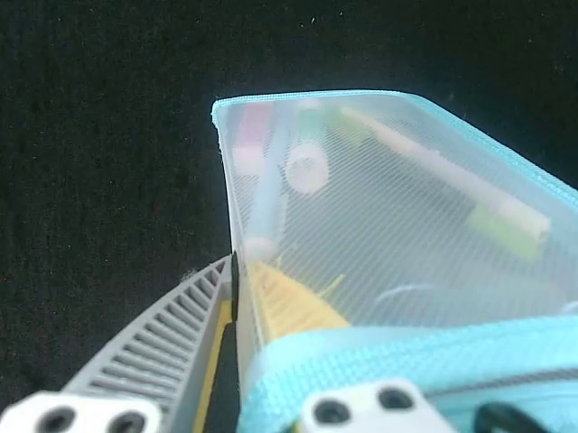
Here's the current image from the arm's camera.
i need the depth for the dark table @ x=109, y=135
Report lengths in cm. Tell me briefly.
Somewhere near 22.9 cm.

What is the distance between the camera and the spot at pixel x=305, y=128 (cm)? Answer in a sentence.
It's about 21.5 cm away.

